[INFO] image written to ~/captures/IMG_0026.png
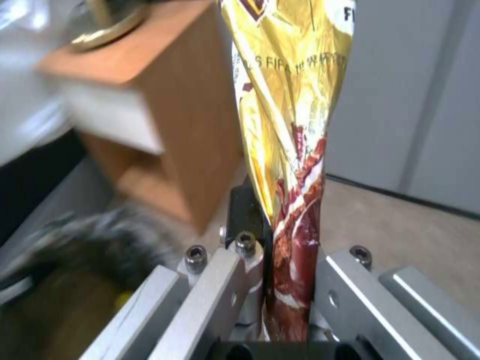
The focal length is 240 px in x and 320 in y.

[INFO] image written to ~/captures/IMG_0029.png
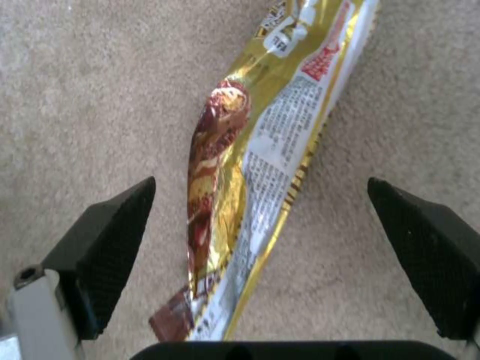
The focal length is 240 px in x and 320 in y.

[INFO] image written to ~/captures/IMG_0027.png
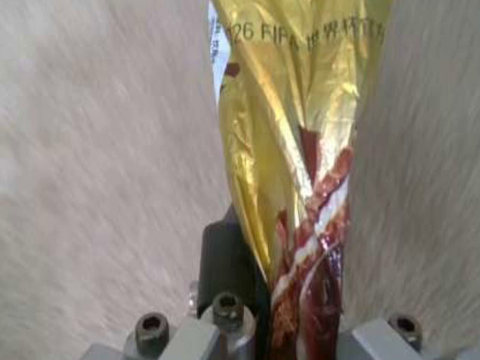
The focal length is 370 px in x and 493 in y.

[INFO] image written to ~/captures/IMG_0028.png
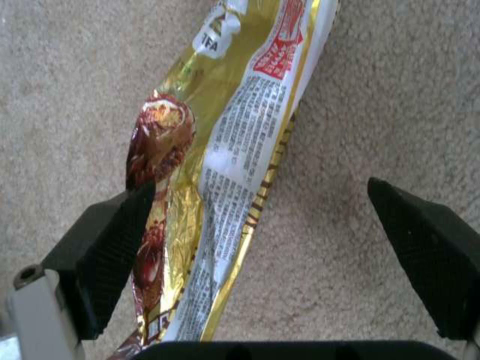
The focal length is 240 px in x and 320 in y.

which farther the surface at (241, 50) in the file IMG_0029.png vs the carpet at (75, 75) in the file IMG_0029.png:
carpet at (75, 75) in the file IMG_0029.png
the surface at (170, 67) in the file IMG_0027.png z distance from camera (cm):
20.6
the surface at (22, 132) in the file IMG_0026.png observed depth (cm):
65.4
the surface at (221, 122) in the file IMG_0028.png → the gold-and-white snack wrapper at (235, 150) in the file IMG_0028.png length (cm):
1.3
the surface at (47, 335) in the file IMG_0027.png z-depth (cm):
21.3
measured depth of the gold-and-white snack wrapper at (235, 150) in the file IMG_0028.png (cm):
12.3
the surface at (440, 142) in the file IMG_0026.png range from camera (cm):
60.6
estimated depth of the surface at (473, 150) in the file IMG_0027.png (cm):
17.6
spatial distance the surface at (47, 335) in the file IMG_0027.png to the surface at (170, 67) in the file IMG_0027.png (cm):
13.8
